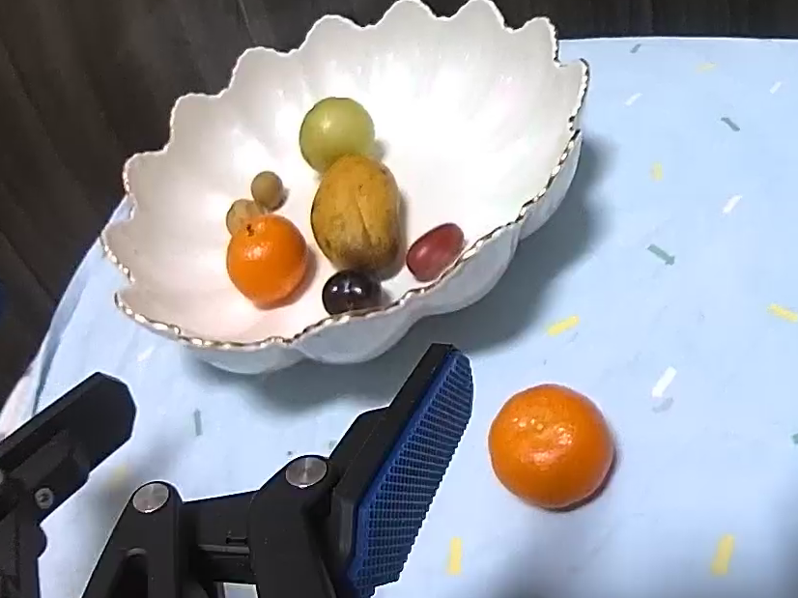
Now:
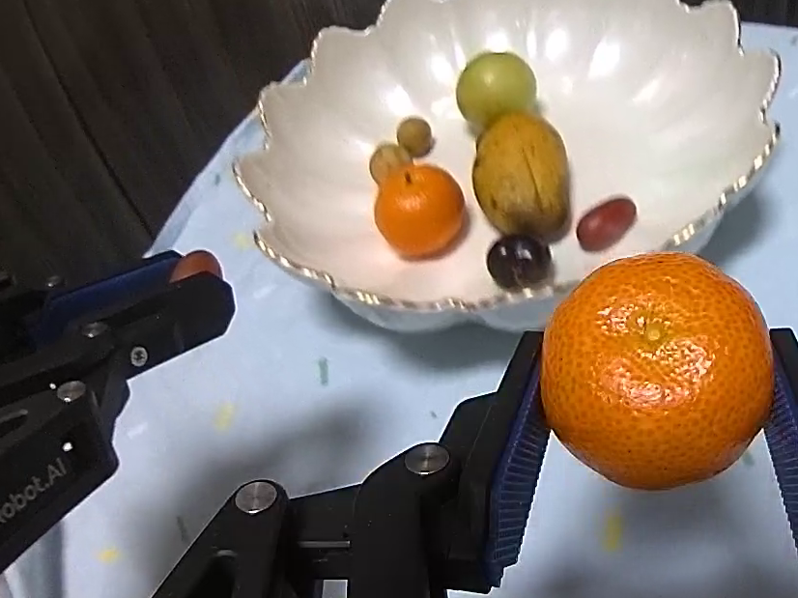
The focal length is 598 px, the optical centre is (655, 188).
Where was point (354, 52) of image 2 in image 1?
[209, 115]
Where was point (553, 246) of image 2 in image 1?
[384, 280]
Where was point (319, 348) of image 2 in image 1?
[193, 400]
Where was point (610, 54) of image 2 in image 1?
[445, 86]
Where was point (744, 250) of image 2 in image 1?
[573, 263]
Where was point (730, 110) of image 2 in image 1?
[550, 125]
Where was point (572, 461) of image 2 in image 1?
hidden
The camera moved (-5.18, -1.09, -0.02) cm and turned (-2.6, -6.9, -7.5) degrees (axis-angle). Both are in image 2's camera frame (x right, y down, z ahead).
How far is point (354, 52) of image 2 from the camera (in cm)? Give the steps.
Match in image 1: (209, 115)
Lens distortion: too large to triangulate
Depth ≈ 33.9 cm
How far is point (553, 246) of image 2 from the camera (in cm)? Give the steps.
Match in image 1: (384, 280)
Lens distortion: too large to triangulate
Depth ≈ 28.6 cm
